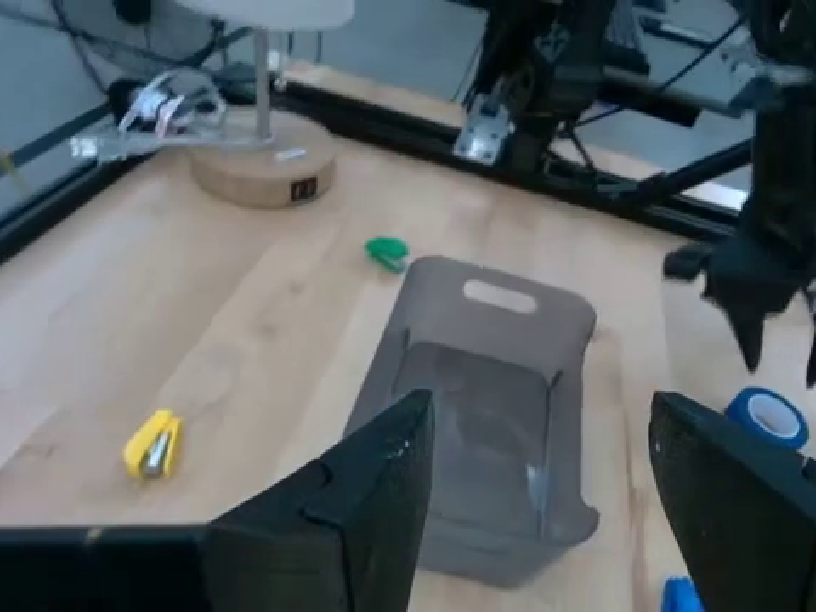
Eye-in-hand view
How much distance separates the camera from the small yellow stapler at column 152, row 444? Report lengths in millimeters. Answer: 320 millimeters
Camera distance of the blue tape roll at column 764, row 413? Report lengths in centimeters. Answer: 44.8 centimeters
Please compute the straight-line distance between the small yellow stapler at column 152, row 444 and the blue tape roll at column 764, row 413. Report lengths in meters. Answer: 0.442 meters
